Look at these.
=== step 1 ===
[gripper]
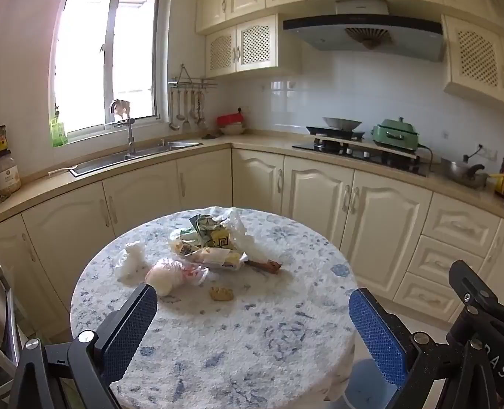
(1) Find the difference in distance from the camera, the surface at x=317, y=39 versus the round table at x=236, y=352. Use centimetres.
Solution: 90.5
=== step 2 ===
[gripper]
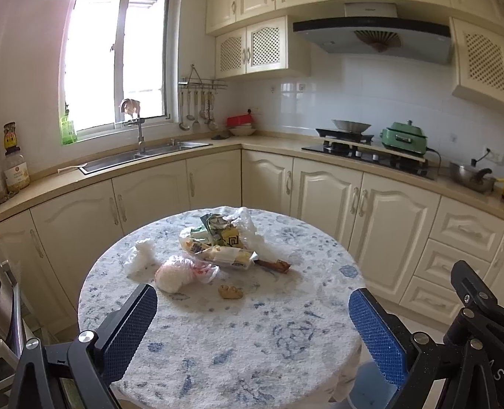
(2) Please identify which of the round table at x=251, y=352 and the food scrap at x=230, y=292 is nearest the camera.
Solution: round table
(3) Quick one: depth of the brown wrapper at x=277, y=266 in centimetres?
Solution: 41.8
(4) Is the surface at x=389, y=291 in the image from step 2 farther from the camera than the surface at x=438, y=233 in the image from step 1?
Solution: yes
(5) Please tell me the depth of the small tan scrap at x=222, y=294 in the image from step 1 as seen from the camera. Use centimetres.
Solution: 35.0
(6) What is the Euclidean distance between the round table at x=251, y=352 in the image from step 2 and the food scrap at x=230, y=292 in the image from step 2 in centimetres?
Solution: 11.8
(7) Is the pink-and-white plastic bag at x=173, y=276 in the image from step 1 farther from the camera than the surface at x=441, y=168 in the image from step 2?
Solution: no
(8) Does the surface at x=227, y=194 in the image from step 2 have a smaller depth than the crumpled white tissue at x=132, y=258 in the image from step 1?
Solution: no
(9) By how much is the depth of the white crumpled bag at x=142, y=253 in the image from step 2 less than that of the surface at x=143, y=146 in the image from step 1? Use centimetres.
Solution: 108.3
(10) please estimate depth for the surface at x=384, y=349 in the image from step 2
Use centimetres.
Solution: 6.6
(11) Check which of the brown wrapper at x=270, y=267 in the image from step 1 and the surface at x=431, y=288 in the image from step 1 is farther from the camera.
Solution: surface at x=431, y=288 in the image from step 1
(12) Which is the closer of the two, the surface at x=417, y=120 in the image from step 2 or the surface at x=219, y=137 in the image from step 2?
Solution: surface at x=417, y=120 in the image from step 2
